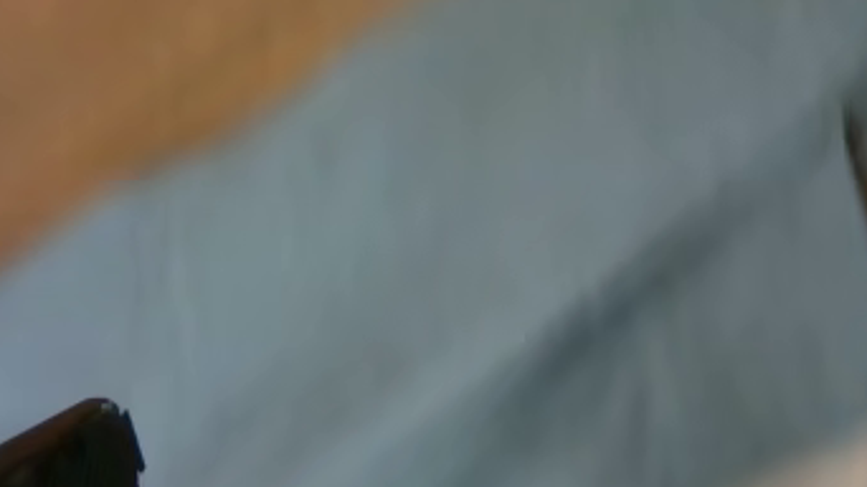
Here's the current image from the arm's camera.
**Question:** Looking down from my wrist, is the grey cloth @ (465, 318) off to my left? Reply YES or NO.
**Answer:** YES

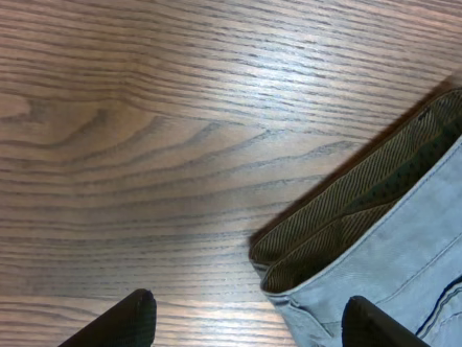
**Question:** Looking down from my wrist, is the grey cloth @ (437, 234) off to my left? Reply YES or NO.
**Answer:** NO

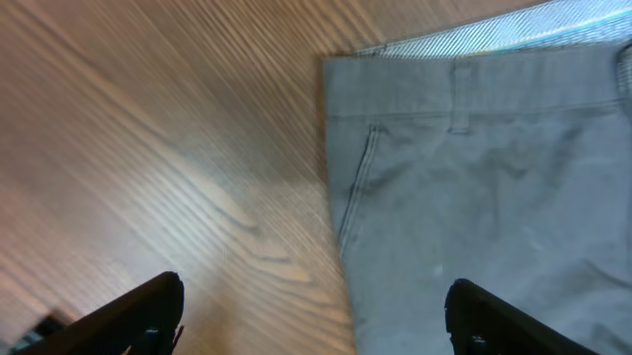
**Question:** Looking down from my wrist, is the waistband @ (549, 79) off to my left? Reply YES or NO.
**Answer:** NO

